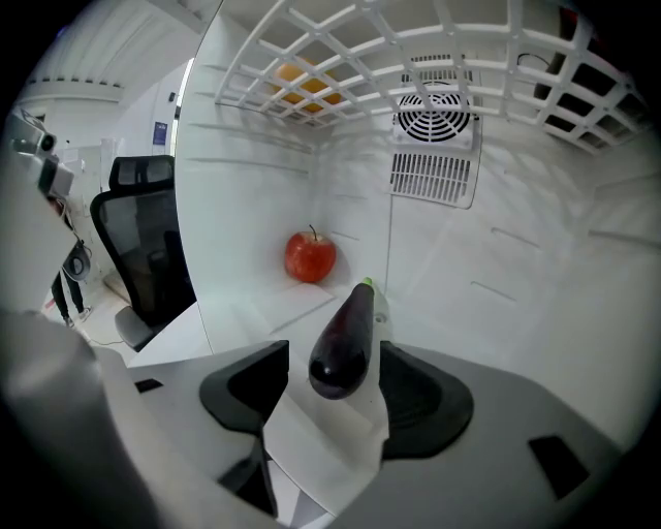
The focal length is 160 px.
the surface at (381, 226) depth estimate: 195 mm
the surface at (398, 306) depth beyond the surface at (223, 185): 47 mm
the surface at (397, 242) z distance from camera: 186 mm
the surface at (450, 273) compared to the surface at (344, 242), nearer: The surface at (450, 273)
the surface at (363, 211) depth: 208 mm
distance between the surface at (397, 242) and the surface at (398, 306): 88 mm
